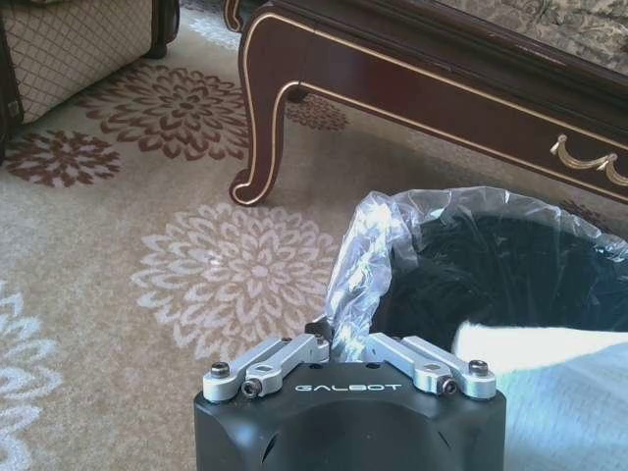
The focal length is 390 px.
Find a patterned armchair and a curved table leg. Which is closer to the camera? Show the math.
Patterned armchair: at (60, 44), depth ≈ 81.5 cm
Curved table leg: at (273, 44), depth ≈ 66.5 cm
Depths: 66.5 < 81.5
Closer to the camera: curved table leg
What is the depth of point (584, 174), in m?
0.751
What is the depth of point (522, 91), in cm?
66.4
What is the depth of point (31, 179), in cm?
75.3
